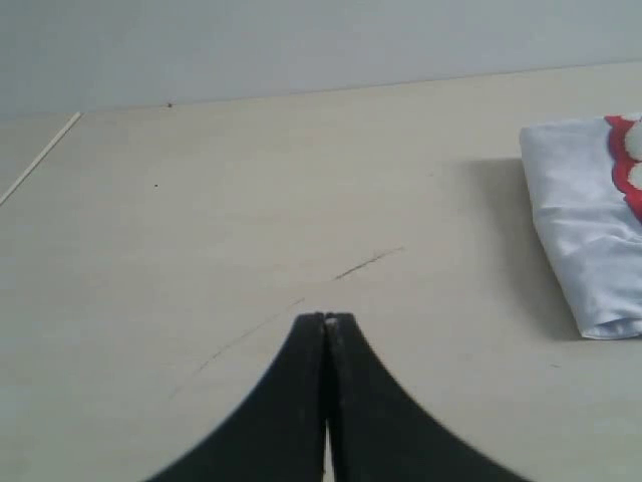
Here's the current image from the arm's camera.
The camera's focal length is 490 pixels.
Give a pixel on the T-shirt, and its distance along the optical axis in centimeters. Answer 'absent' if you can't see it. (591, 240), 34.1 centimetres
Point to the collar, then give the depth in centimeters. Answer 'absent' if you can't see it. absent
